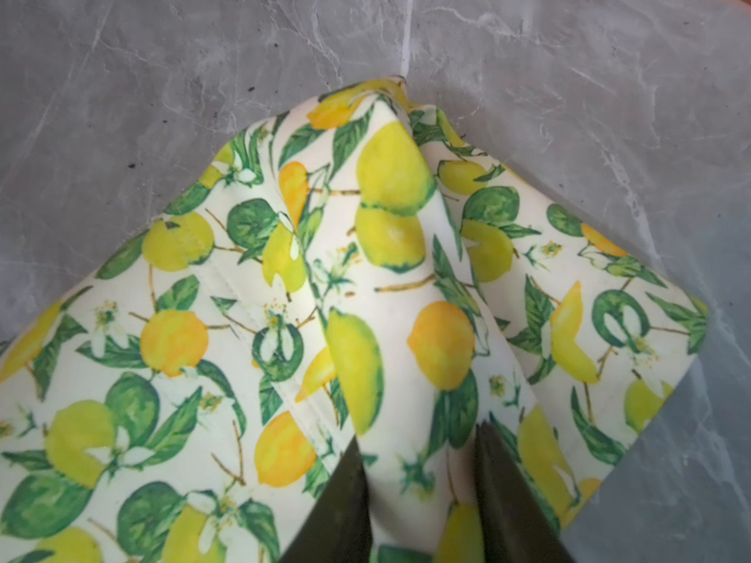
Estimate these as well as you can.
Operator: Where does the cloth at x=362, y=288 sit laterally compared with the fingertips?
Robot: 1.7 cm to the left, approximately.
Operator: How far ahead along the tool axis is the cloth from the TCP?
Robot: About 1.2 cm.
Operator: Up or down, going by the wrist camera, to point the end effector at the cloth?
Robot: Should be up.
